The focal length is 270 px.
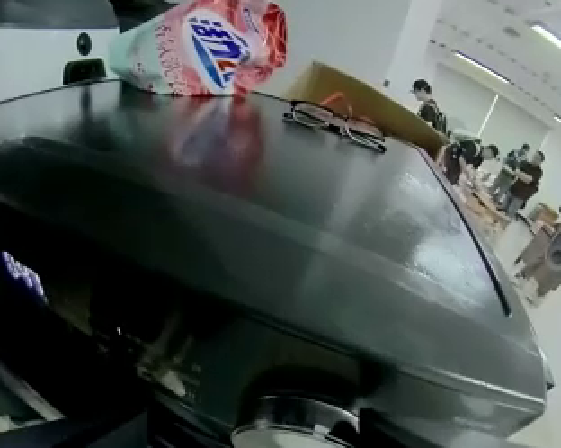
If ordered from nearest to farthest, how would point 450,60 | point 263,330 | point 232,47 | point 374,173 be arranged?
point 263,330 < point 374,173 < point 232,47 < point 450,60

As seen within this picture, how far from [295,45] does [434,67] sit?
19.256 feet

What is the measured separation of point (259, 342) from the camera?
89mm

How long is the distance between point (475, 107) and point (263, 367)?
7.499 meters

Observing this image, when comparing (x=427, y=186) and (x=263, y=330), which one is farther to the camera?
(x=427, y=186)

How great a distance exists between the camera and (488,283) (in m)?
0.152

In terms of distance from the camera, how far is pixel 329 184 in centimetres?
15.6

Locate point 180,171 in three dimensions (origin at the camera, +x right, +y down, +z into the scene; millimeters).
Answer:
(-59, -33, 159)

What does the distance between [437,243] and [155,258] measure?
140mm

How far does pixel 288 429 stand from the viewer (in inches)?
3.33

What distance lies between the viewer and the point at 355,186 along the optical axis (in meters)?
0.164

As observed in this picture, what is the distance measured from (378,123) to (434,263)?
40.12 inches

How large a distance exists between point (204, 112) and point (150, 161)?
17.7 cm

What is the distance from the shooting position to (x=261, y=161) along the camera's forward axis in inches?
6.24

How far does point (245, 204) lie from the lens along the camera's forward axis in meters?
0.145

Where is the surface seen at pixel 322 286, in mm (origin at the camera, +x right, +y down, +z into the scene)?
(17, 24, 104)

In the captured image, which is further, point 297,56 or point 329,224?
point 297,56

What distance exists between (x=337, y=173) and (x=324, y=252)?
66 millimetres

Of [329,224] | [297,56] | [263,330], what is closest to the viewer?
[263,330]

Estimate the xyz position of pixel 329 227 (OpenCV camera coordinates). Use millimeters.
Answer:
(23, 1, 125)

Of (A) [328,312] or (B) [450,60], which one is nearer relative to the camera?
(A) [328,312]

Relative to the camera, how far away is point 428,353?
0.087 metres

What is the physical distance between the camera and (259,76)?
48.5 centimetres
